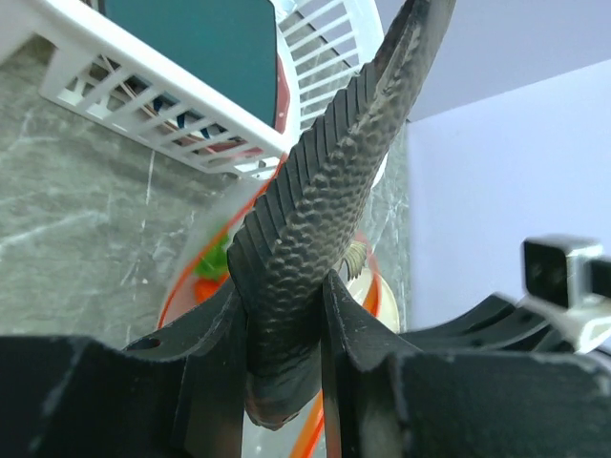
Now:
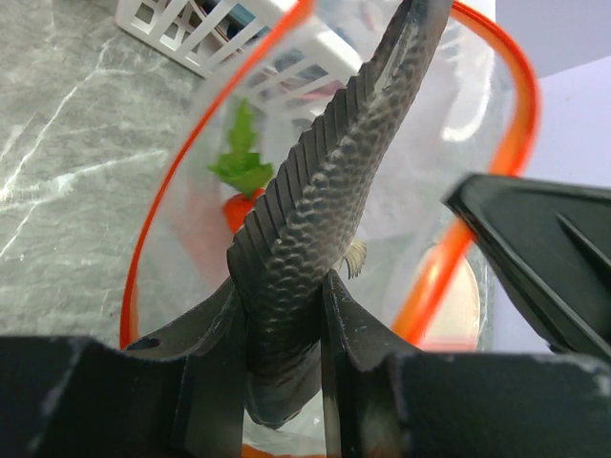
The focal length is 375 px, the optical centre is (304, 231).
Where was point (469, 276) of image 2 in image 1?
[387, 292]
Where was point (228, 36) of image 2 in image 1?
[156, 110]
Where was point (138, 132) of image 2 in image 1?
[67, 196]
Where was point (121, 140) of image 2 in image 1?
[50, 206]
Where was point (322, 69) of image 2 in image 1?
[243, 139]
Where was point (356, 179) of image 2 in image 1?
moved
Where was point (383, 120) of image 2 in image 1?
moved
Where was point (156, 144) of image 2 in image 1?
[86, 206]
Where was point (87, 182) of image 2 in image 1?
[16, 251]
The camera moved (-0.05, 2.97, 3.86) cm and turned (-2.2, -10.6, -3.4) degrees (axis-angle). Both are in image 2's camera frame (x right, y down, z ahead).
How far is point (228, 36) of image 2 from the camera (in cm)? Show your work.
In image 1: (156, 110)
Lens distortion: small
With the camera's turn undone = (156, 110) rotated by (2.2, 10.6, 3.4) degrees = (238, 94)
Disparity in y = 94 - 36 = 58 px
Pixels from centre = 94 - 231 = -137 px
Depth = (focal length · move down - pixels from centre · move ahead) / disparity = (375 · 2.97 - (-137) · 3.86) / 58 = (1113.75 - (-528.82)) / 58 = 1642.57 / 58 = 28.3 cm
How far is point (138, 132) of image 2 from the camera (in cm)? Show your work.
In image 1: (67, 196)
Lens distortion: small
With the camera's turn undone = (67, 196) rotated by (2.2, 10.6, 3.4) degrees = (157, 174)
Disparity in y = 174 - 132 = 42 px
Pixels from centre = 174 - 231 = -57 px
Depth = (focal length · move down - pixels from centre · move ahead) / disparity = (375 · 2.97 - (-57) · 3.86) / 42 = (1113.75 - (-220.02)) / 42 = 1333.77 / 42 = 31.8 cm
